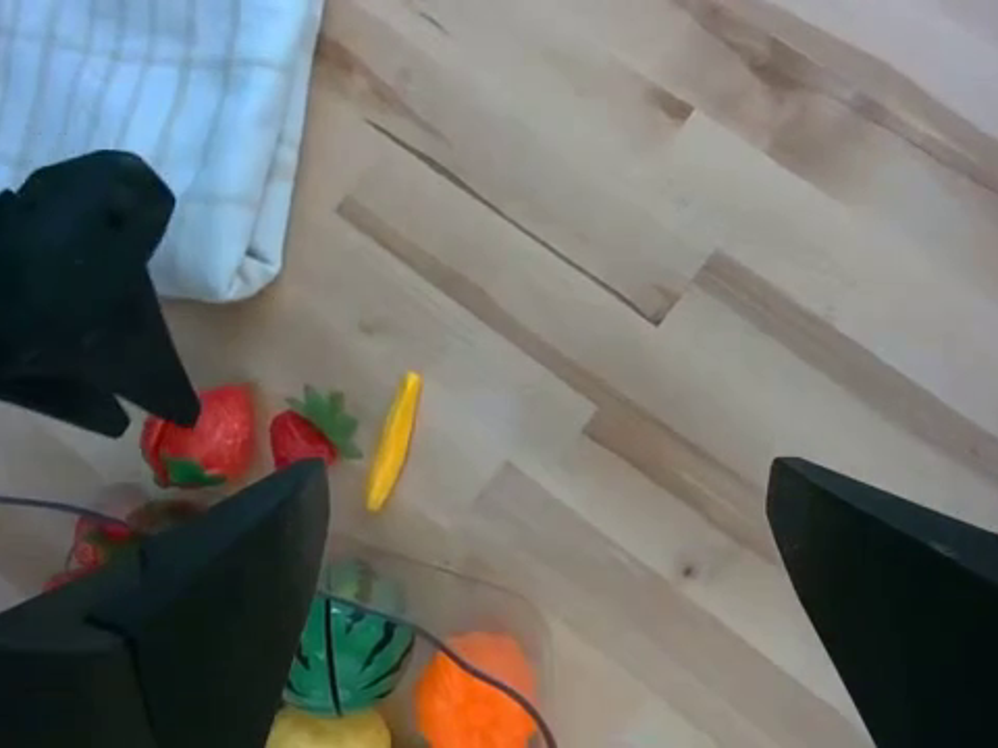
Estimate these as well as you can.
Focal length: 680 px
Which half of the picture would contain the part of the cloth near (38, 82), left or right, after a flip that keeps the left and right edges where they are?

left

To push the strawberry near (310, 433) off the nearer of the photo's left and right edges, which side of it do I poke, left or right?

right

If I flick the strawberry near (310, 433) sideways toward whichever left-or-right border of the image is farthest, does it go left or right?

right

